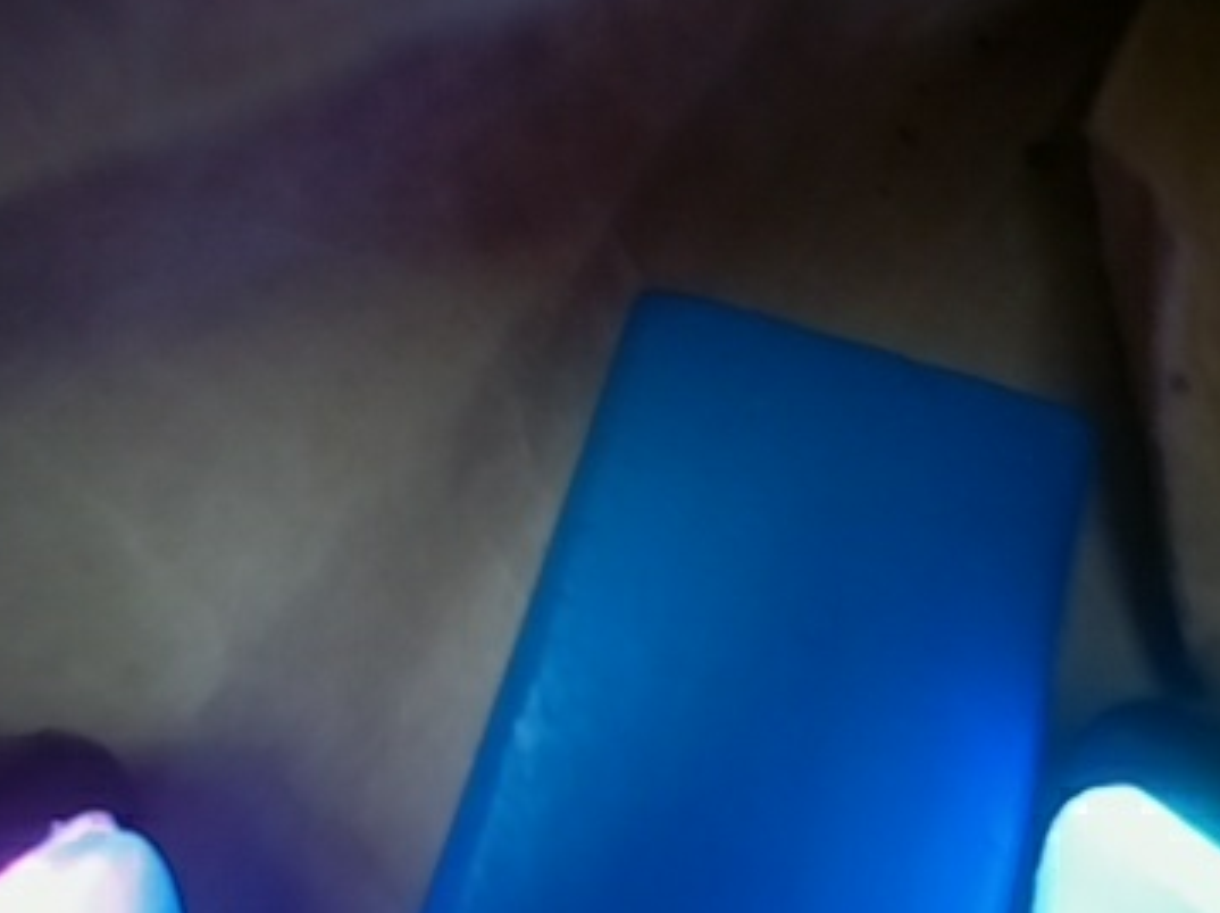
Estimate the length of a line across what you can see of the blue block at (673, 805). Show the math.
Real size ~ 2.9 cm
Edges: (480, 750), (1007, 902)
Apparent size = sqrt((1007 - 480)**2 + (902 - 750)**2) = 548 px
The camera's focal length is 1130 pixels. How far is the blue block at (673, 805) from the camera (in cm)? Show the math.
Depth = focal length * real size / apparent size = 1130 * 2.9 / 548 = 6.0 cm
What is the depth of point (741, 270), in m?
0.085
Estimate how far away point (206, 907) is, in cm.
7.1
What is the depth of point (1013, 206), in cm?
8.6
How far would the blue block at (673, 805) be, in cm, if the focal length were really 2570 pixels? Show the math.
Depth = focal length * real size / apparent size = 2570 * 2.9 / 548 = 13.6 cm
